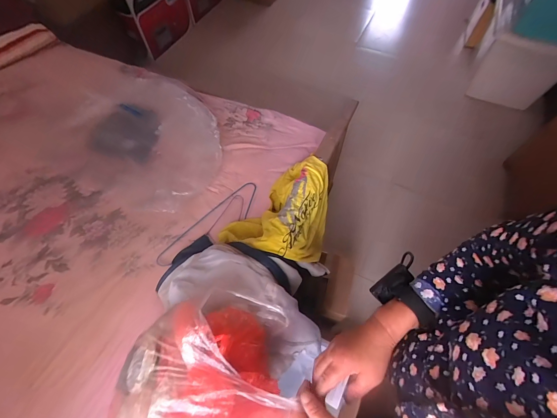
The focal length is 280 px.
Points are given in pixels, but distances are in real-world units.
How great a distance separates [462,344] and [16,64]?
2.207 m

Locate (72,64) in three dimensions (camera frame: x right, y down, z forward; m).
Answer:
(-1.110, -0.780, 1.488)

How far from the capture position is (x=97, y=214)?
3.110 ft

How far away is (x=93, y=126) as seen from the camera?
1105mm

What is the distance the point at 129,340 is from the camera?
0.722m

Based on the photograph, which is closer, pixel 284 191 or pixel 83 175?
pixel 284 191

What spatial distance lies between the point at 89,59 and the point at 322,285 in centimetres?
167.5

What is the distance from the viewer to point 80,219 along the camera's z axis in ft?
3.074

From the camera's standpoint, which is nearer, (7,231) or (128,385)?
(128,385)

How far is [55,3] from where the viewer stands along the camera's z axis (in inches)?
77.33

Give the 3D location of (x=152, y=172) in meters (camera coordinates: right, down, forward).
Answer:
(-0.450, -0.132, 0.990)

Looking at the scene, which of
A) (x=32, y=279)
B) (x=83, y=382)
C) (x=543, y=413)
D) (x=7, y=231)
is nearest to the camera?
(x=543, y=413)

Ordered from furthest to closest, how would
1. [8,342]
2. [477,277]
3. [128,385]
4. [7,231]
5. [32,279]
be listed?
1. [7,231]
2. [32,279]
3. [8,342]
4. [128,385]
5. [477,277]

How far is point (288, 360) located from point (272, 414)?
25.7 cm

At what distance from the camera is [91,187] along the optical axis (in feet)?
3.308

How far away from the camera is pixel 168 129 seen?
1.091 meters

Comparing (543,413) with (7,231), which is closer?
(543,413)

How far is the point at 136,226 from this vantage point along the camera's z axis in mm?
924

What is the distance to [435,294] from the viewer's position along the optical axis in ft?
1.308

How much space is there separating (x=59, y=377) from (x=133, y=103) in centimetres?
97.8

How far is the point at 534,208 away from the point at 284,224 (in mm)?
1608

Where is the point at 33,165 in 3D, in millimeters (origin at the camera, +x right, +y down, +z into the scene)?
(-952, -171, 1077)

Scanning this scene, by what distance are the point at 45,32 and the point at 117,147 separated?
1.229 meters
